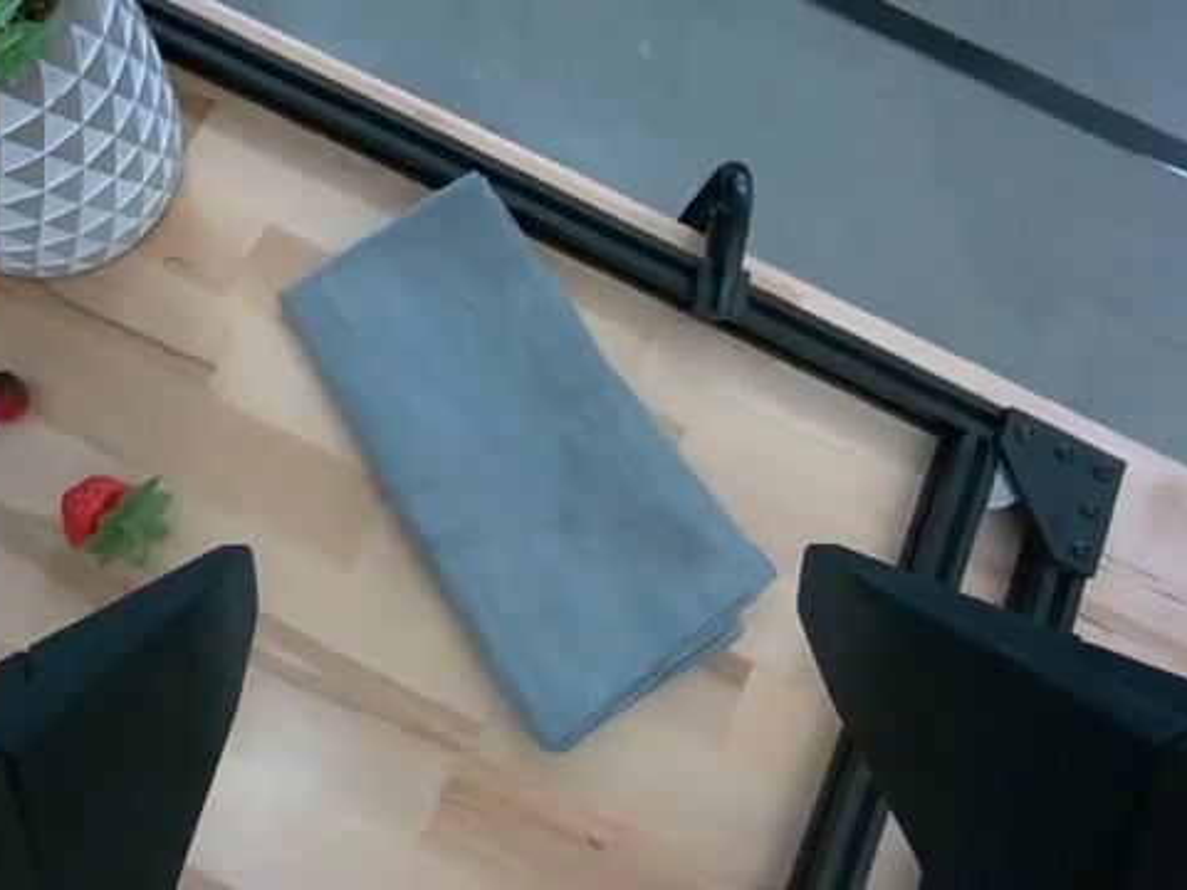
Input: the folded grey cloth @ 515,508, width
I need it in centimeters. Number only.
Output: 12.1
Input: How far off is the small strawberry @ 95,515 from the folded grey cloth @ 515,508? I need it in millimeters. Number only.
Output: 176
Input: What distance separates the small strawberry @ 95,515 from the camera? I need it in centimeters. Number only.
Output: 32.6
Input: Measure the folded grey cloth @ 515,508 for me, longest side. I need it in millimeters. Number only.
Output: 236
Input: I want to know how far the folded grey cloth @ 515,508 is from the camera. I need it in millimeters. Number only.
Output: 362
